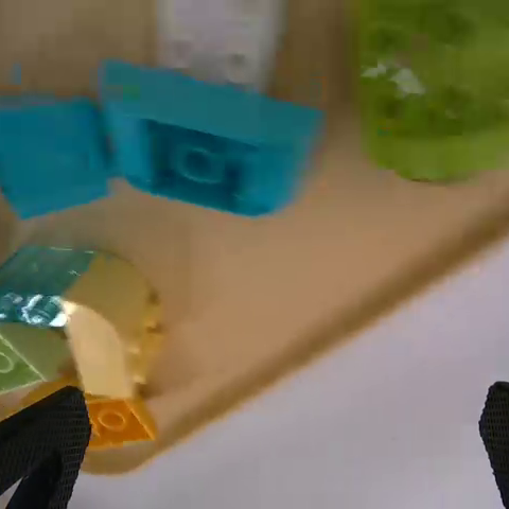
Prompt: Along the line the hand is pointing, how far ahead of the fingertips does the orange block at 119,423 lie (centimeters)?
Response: 6.8

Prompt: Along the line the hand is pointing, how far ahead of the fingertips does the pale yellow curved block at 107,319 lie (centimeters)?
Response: 5.1

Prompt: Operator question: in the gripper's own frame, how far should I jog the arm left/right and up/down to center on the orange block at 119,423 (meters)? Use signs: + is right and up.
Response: (-0.077, -0.080)

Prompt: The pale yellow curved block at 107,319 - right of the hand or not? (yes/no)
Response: no

